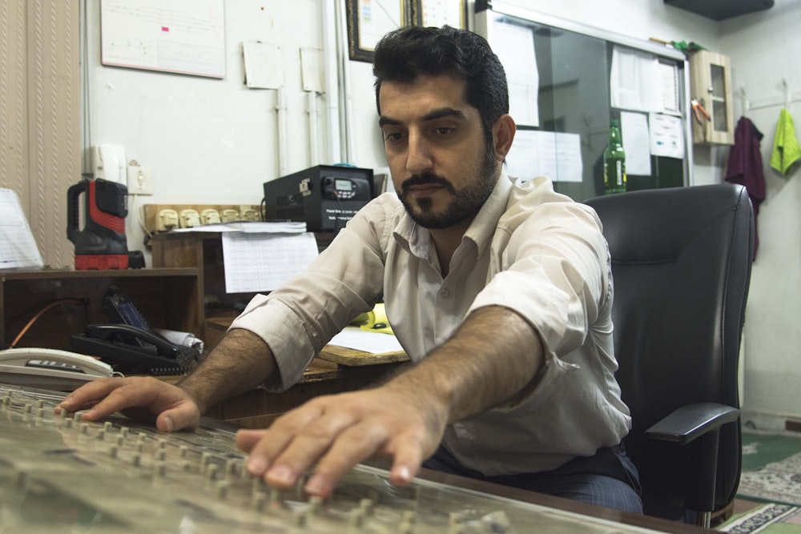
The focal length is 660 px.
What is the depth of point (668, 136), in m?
3.475
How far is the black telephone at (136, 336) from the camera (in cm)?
140.8
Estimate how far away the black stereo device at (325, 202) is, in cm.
190.5
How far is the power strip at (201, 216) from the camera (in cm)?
206.9
